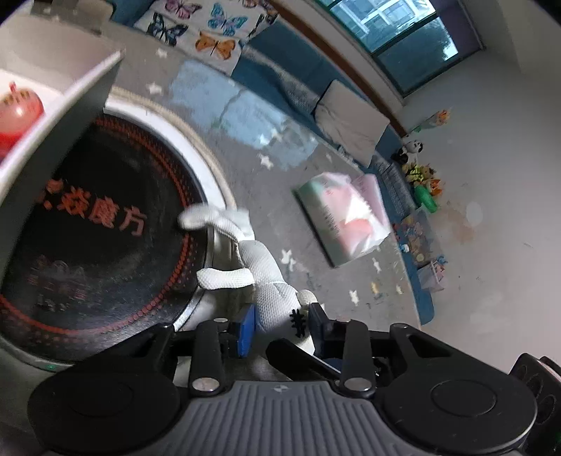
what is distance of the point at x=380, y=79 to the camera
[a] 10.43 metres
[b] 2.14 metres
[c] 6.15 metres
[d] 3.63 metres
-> b
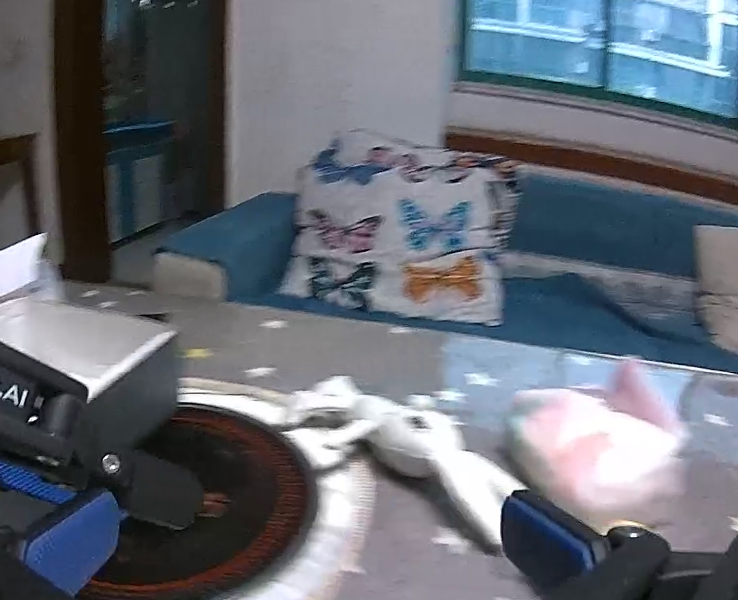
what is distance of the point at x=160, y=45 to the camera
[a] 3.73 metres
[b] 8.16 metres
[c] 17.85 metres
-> a
